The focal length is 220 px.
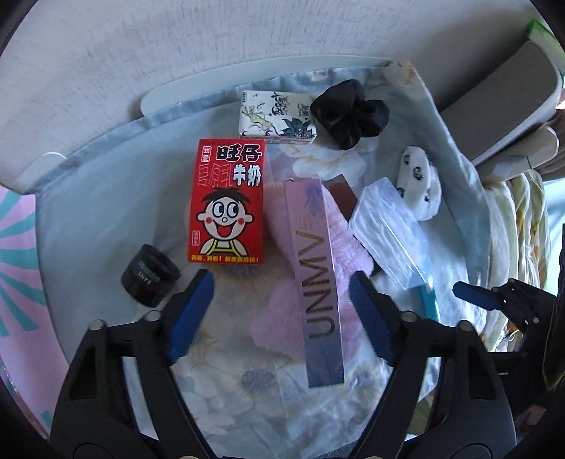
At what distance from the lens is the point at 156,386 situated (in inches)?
1.68

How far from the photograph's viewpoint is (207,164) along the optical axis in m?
0.14

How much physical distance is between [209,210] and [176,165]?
0.229ft

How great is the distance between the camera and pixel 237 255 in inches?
5.31

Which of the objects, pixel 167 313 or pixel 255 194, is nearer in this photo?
pixel 167 313

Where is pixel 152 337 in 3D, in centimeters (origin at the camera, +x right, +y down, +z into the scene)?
(-4.7, 4.1, 6.1)

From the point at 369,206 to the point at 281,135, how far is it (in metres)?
0.09

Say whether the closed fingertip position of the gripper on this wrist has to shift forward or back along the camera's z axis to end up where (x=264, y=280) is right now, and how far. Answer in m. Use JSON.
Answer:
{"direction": "forward", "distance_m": 0.034}

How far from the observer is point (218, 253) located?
13.3 cm

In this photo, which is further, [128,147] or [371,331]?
[128,147]

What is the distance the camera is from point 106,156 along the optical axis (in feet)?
0.52

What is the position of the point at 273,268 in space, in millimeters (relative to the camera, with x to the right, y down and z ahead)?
(-7, 33, 167)

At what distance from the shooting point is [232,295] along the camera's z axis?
0.527 ft

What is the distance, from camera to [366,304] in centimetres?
9.1

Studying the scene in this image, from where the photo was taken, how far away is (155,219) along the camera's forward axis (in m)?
0.16

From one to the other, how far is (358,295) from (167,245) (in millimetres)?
144

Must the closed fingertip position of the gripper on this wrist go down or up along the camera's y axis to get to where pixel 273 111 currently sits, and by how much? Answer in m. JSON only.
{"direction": "up", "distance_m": 0.127}

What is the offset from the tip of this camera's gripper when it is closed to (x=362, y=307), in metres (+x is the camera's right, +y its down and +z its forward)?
(0.040, 0.005, -0.035)

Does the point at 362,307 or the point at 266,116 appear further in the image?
the point at 266,116

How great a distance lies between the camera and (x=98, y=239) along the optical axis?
5.74 inches

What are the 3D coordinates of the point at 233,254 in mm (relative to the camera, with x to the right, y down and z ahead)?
(-31, 18, 135)

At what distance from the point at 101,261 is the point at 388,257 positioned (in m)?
0.24

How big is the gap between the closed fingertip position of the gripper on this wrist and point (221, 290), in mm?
58

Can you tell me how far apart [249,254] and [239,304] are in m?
0.05
